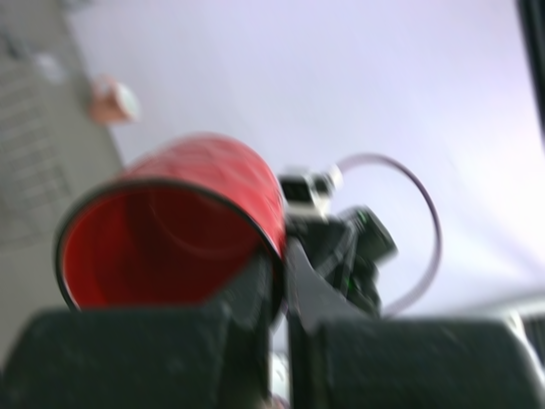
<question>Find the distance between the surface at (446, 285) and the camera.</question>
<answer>82.8 cm.</answer>
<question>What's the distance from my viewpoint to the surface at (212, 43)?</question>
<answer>76.3 cm.</answer>
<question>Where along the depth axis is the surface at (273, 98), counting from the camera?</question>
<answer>77.4 cm.</answer>
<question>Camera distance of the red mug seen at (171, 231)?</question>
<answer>18.2 cm.</answer>
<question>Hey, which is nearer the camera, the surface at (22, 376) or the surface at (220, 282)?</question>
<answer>The surface at (22, 376).</answer>
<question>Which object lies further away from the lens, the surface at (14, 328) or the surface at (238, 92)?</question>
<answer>The surface at (238, 92).</answer>
